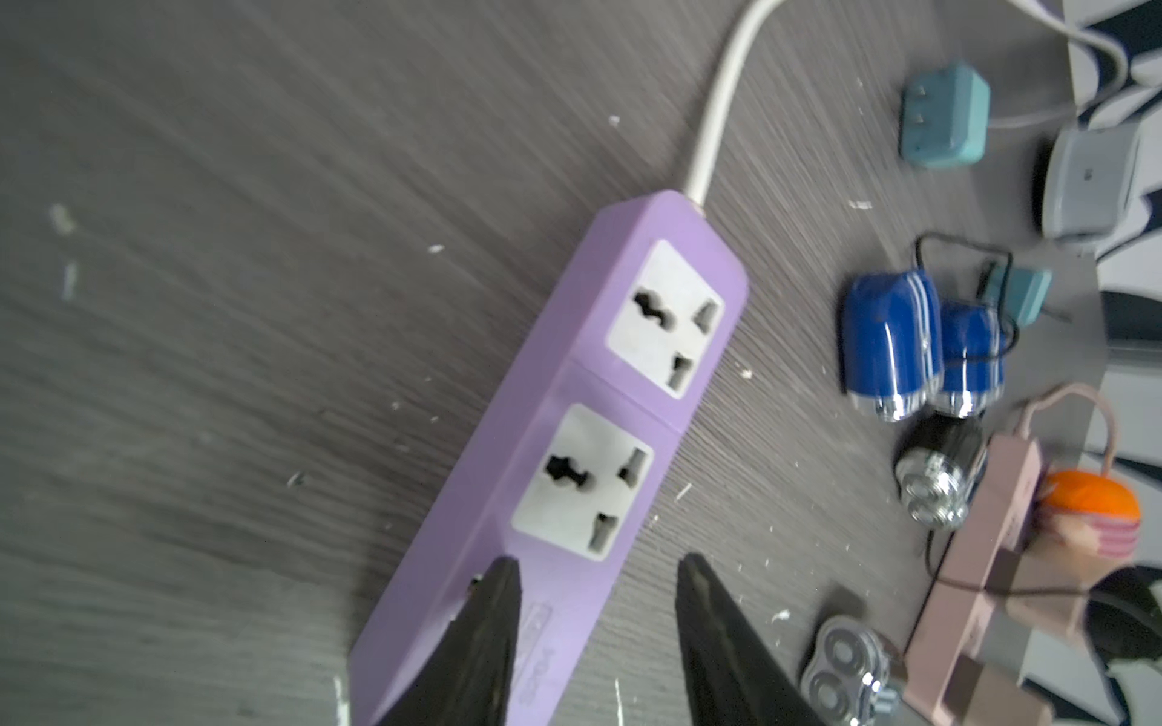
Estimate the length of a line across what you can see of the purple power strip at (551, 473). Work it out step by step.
True size ≈ 5.5 cm
Opposite edges: (472, 434), (645, 520)
Size in the image = sqrt((645 - 472)^2 + (520 - 434)^2) = 193 px
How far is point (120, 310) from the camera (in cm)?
8.2
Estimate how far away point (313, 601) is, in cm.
10.5
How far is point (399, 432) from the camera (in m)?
0.11
